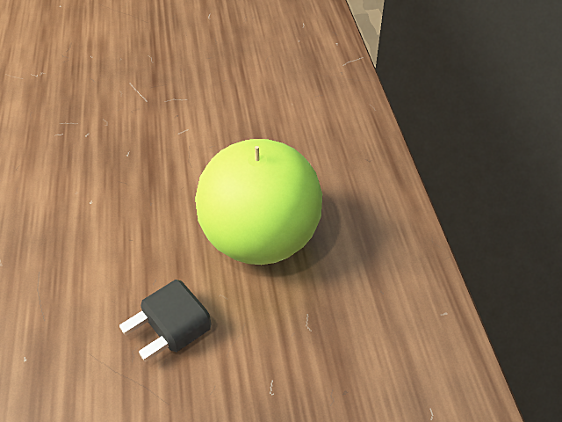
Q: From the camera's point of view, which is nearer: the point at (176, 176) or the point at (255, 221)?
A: The point at (255, 221).
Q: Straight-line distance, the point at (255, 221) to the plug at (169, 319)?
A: 7.5 centimeters.
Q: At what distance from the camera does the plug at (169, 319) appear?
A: 37.8 centimeters.
